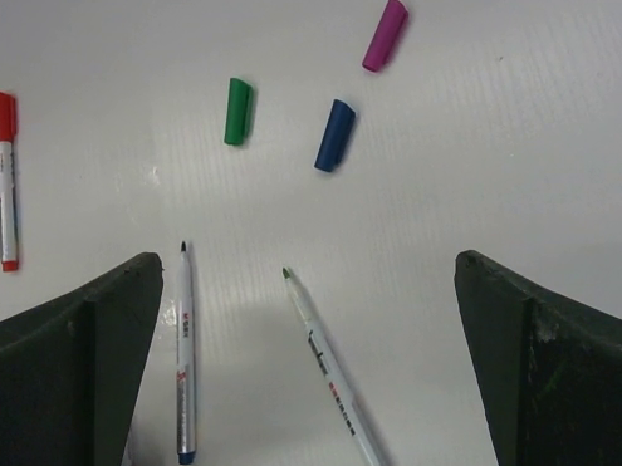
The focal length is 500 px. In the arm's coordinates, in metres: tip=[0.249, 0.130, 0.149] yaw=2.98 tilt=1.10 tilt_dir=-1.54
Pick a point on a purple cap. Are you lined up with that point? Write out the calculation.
Purple cap: at (393, 20)
Spot straight below the gripper: (395, 276)
Gap right in the image ≈ 0.007 m
Gap up in the image ≈ 0.145 m
Image right, in the arm's axes = (cos(yaw), sin(yaw)) = (cos(2.98), sin(2.98)) = (-0.987, 0.161)
Image up, in the arm's axes = (-sin(yaw), cos(yaw)) = (-0.161, -0.987)
Move = gap right × image right + gap up × image up = 0.007 × (-0.987, 0.161) + 0.145 × (-0.161, -0.987) = (-0.030, -0.142) m
New position = tip + move = (0.249, 0.130) + (-0.030, -0.142) = (0.219, -0.012) m
Length of the move = √((-0.030)² + (-0.142)²) = 0.145 m
Lined up (within 0.02 m)? 0.145 ≥ 0.02, so no
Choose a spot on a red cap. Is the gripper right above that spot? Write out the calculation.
Red cap: at (5, 103)
Spot straight below the gripper: (395, 276)
Gap right in the image ≈ -0.297 m
Gap up in the image ≈ 0.139 m
Image right, in the arm's axes = (cos(yaw), sin(yaw)) = (cos(2.98), sin(2.98)) = (-0.987, 0.161)
Image up, in the arm's axes = (-sin(yaw), cos(yaw)) = (-0.161, -0.987)
Move = gap right × image right + gap up × image up = -0.297 × (-0.987, 0.161) + 0.139 × (-0.161, -0.987) = (0.271, -0.185) m
New position = tip + move = (0.249, 0.130) + (0.271, -0.185) = (0.520, -0.055) m
Length of the move = √(0.271² + (-0.185)²) = 0.328 m
Lined up (within 0.02 m)? 0.328 ≥ 0.02, so no
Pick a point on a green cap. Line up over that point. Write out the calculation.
Green cap: at (236, 124)
Spot straight below the gripper: (395, 276)
Gap right in the image ≈ -0.094 m
Gap up in the image ≈ 0.095 m
Image right, in the arm's axes = (cos(yaw), sin(yaw)) = (cos(2.98), sin(2.98)) = (-0.987, 0.161)
Image up, in the arm's axes = (-sin(yaw), cos(yaw)) = (-0.161, -0.987)
Move = gap right × image right + gap up × image up = -0.094 × (-0.987, 0.161) + 0.095 × (-0.161, -0.987) = (0.077, -0.109) m
New position = tip + move = (0.249, 0.130) + (0.077, -0.109) = (0.326, 0.021) m
Length of the move = √(0.077² + (-0.109)²) = 0.133 m
Lined up before the move (within 0.02 m)? 0.133 ≥ 0.02, so no
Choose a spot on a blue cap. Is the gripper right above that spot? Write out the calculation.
Blue cap: at (343, 116)
Spot straight below the gripper: (395, 276)
Gap right in the image ≈ -0.024 m
Gap up in the image ≈ 0.092 m
Image right, in the arm's axes = (cos(yaw), sin(yaw)) = (cos(2.98), sin(2.98)) = (-0.987, 0.161)
Image up, in the arm's axes = (-sin(yaw), cos(yaw)) = (-0.161, -0.987)
Move = gap right × image right + gap up × image up = -0.024 × (-0.987, 0.161) + 0.092 × (-0.161, -0.987) = (0.009, -0.095) m
New position = tip + move = (0.249, 0.130) + (0.009, -0.095) = (0.258, 0.035) m
Length of the move = √(0.009² + (-0.095)²) = 0.095 m
Lined up (within 0.02 m)? 0.095 ≥ 0.02, so no
